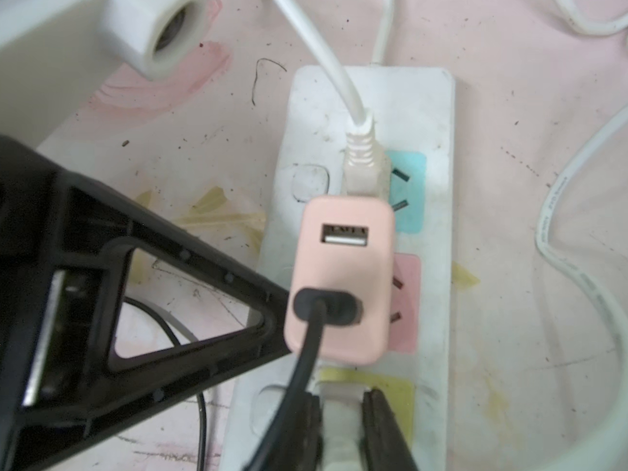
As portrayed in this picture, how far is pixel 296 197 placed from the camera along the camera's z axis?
0.463 ft

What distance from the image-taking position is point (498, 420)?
130 mm

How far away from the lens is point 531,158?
0.507ft

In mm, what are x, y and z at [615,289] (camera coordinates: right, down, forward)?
(132, 22, 133)

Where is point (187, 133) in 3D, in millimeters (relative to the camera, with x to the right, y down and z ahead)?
(-73, -56, 195)

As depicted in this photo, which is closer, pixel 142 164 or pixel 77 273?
pixel 77 273

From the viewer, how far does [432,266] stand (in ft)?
0.405

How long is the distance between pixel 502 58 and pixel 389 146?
97 millimetres

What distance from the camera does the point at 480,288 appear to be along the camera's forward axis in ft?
0.471

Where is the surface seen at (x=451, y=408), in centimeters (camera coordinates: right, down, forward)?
(5.8, 6.7, 13.4)

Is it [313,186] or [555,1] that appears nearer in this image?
[313,186]

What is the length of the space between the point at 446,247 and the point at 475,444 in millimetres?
75

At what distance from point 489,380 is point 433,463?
0.044m

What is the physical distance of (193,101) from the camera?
0.659 feet

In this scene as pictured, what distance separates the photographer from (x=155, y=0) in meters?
0.085

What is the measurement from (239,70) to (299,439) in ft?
0.630

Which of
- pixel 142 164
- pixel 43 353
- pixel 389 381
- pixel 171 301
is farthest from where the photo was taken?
pixel 142 164

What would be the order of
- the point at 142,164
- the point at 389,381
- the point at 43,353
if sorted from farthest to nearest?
the point at 142,164
the point at 389,381
the point at 43,353

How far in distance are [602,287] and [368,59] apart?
160mm

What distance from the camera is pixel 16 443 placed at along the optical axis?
0.241 feet

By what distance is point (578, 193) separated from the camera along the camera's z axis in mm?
146

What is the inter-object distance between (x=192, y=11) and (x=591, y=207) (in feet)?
0.589

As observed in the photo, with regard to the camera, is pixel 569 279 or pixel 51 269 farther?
pixel 569 279
